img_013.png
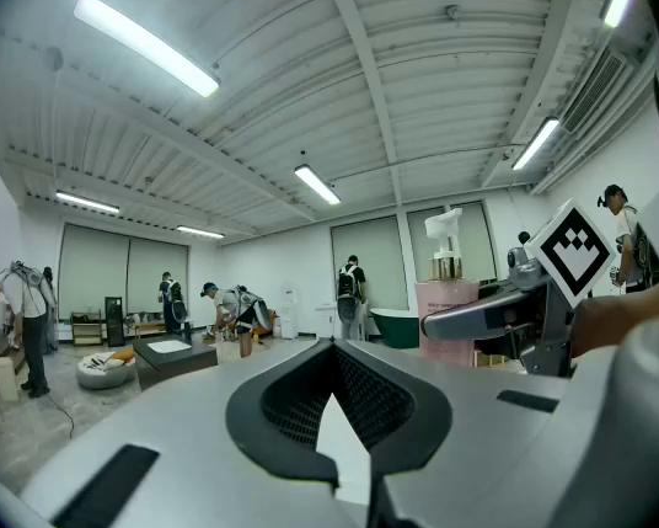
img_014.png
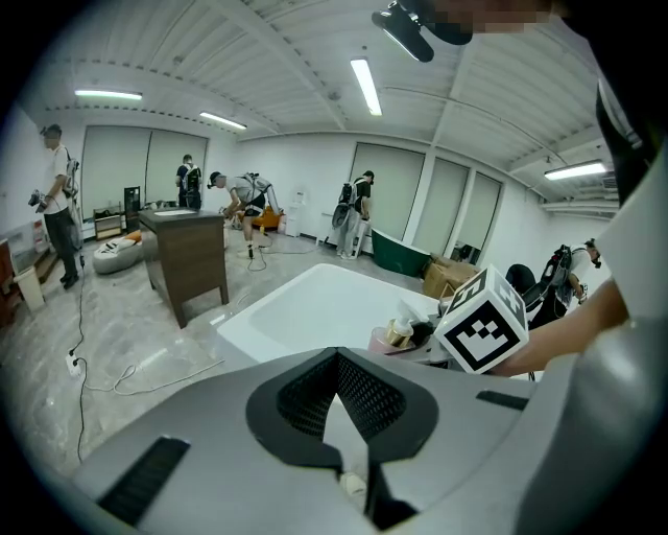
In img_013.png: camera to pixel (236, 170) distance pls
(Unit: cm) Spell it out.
two hundred twenty centimetres
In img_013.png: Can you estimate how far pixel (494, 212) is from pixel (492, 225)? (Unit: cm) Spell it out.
thirty-one centimetres
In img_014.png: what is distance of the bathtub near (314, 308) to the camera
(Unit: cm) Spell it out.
eighty-nine centimetres
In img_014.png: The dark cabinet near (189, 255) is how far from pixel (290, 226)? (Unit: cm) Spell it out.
three hundred thirty-five centimetres
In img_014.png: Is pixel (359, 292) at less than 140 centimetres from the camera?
yes
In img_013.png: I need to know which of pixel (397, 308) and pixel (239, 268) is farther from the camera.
pixel (239, 268)
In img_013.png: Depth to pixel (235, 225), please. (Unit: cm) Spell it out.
four hundred forty-nine centimetres
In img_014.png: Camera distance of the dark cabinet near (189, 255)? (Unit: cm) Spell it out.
eighty-two centimetres
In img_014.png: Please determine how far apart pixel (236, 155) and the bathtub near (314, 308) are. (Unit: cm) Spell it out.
six hundred twelve centimetres
